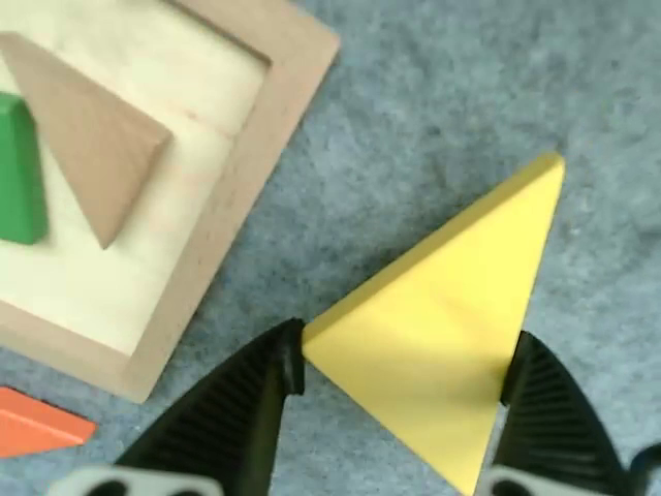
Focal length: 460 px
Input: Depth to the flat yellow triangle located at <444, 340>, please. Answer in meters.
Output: That's 0.105 m.
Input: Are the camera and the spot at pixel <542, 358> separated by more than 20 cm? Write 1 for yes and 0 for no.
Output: 0
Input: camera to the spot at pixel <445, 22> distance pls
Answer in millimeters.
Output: Approximately 91 mm.
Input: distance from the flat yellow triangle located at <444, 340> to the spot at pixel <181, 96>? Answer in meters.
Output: Best guess: 0.078 m.
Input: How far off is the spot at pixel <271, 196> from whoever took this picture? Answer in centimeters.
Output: 11.4 cm from the camera.
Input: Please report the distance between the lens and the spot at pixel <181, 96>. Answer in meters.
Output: The camera is 0.100 m from the spot at pixel <181, 96>.
